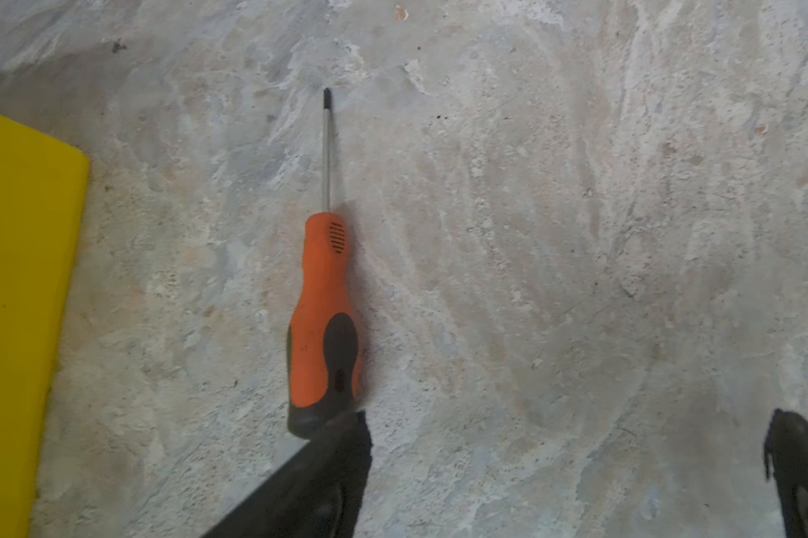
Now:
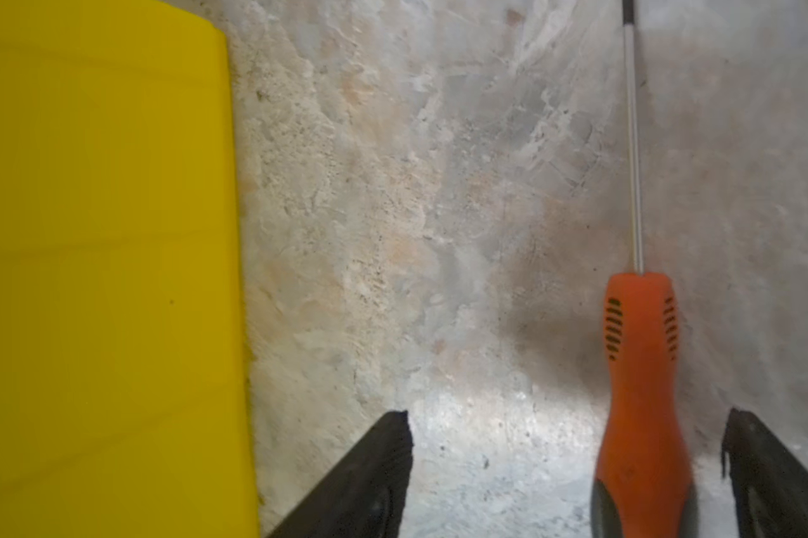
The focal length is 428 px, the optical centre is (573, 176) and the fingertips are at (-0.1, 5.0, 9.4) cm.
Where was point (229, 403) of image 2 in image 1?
[27, 410]
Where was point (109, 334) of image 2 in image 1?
out of view
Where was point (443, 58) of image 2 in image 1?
[230, 144]
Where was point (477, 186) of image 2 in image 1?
[244, 206]
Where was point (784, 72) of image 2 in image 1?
[401, 117]
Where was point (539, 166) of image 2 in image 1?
[281, 186]
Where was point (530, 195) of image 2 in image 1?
[275, 203]
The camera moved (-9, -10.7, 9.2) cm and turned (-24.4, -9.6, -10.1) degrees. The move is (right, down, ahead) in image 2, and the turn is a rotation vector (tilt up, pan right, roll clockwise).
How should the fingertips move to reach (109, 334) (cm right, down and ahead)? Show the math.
Same point in image 1: out of view, so can't triangulate
Depth ~ 10.4 cm
Right of the camera ~ -11.3 cm
Down from the camera ~ 3.6 cm
Offset = (right, down, depth) - fingertips = (-11.3, 3.6, 10.4) - (-0.1, 5.0, 9.4) = (-11.2, -1.4, 1.0) cm
Between the fingers? no
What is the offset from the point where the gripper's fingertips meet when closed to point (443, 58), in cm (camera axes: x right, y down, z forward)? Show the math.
Same point in image 1: (230, 144)
Lens distortion: small
Corrected for the turn = (230, 144) rotated by (24.4, 9.6, 10.1) degrees = (320, -101)
Parallax in y = -101 - 58 = -159 px
Pixels from centre = -101 - 176 = -277 px
Depth = (focal length * move down - pixels from centre * move ahead) / parallax = (428 * (-10.7) - (-277) * 9.2) / (-159) = (-4579.6 - (-2548.4)) / (-159) = -2031.2 / (-159) = 12.8 cm
Right of the camera ~ -3.9 cm
Down from the camera ~ -3.3 cm
Offset = (right, down, depth) - fingertips = (-3.9, -3.3, 12.8) - (-0.1, 5.0, 9.4) = (-3.8, -8.3, 3.4) cm
Between the fingers? no
